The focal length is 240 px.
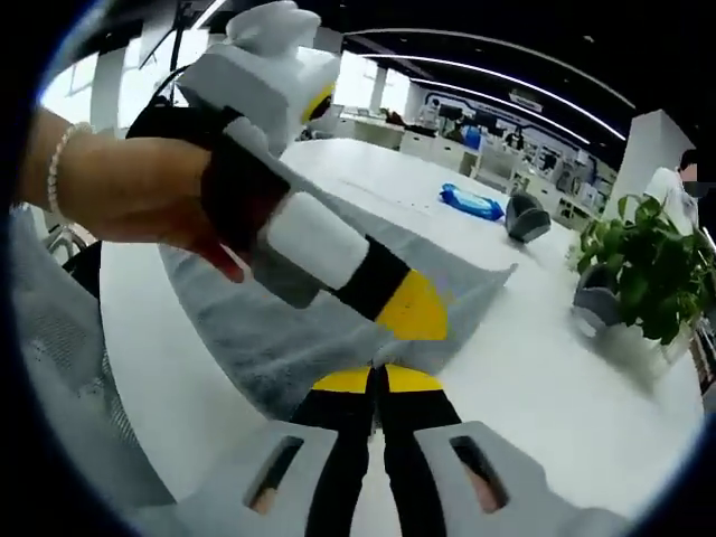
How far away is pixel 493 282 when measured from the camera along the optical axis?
32.8 centimetres

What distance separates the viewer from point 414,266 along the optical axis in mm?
320

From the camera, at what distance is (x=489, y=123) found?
15.045 feet

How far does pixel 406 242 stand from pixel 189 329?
1.059 feet

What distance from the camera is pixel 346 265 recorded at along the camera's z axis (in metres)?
0.088

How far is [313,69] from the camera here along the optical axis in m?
0.076

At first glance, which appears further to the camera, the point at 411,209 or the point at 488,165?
the point at 488,165

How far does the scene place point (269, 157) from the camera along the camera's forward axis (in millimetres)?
72

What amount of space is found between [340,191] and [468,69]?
5.969 metres

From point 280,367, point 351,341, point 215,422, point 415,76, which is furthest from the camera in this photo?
point 415,76

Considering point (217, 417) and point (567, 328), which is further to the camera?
point (567, 328)

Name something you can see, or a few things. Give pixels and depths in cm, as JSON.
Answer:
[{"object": "towel", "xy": [291, 336], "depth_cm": 20.0}]

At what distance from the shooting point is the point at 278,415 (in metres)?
0.139

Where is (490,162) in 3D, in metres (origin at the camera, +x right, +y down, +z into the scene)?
(1.361, -1.111, 2.282)

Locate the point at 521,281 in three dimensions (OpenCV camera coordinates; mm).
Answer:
(262, 36, 349)

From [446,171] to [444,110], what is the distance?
5332mm

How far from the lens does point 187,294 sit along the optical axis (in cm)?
20.2

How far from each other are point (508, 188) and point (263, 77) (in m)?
2.726
